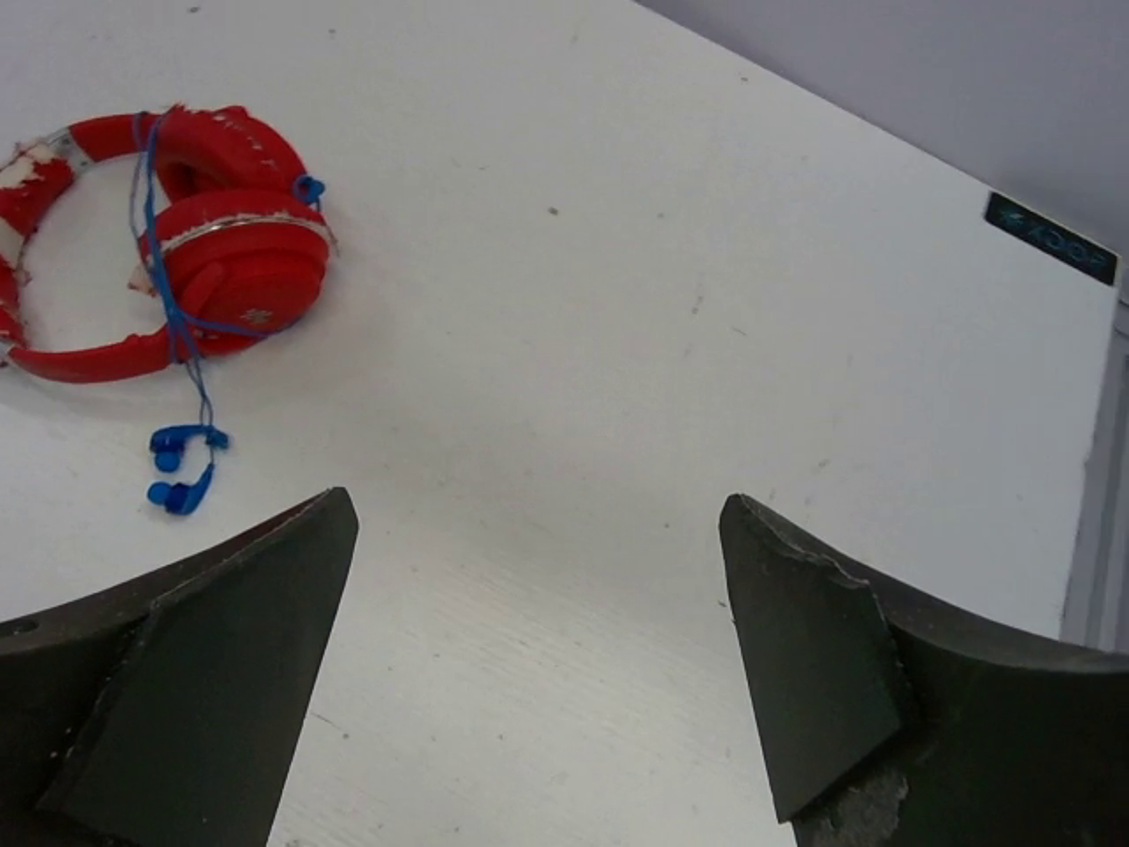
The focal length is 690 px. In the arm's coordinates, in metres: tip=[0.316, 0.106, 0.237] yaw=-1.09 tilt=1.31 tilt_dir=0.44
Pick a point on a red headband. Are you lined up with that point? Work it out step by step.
Red headband: pixel (244, 247)
Going straight down, the gripper lands at: (484, 644)
Error right in the picture ≈ -0.127 m
Error up in the picture ≈ 0.167 m
Picture right, in the arm's axes = (cos(yaw), sin(yaw)) = (cos(-1.09), sin(-1.09)) = (0.462, -0.887)
Picture up, in the arm's axes = (-sin(yaw), cos(yaw)) = (0.887, 0.462)
Move = error right * picture right + error up * picture up = -0.127 * (0.462, -0.887) + 0.167 * (0.887, 0.462) = (0.089, 0.190) m
Goal = tip + move = (0.316, 0.106) + (0.089, 0.190) = (0.405, 0.296) m
Distance to move = sqrt(0.089^2 + 0.190^2) = 0.210 m
Lined up (within 0.02 m)? 0.210 >= 0.02, so no
